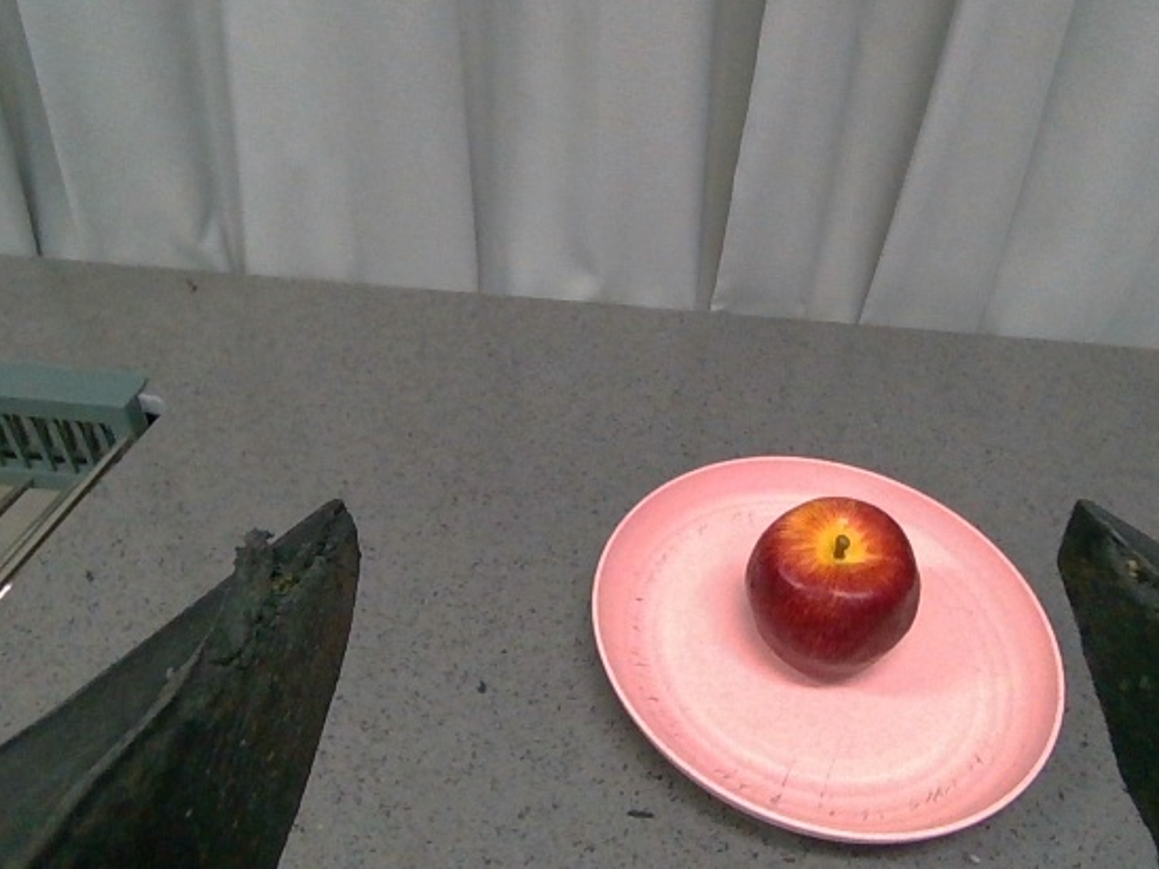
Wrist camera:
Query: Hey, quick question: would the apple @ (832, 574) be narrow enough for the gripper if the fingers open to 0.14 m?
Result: yes
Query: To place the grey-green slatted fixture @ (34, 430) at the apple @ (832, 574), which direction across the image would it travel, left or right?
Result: right
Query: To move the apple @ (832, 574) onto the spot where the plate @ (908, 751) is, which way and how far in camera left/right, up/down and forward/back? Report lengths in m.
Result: right by 0.036 m; down by 0.083 m; forward by 0.005 m
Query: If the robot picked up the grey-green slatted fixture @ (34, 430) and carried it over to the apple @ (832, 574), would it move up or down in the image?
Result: down
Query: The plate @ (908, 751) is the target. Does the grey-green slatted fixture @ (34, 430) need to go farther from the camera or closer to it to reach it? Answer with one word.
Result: closer
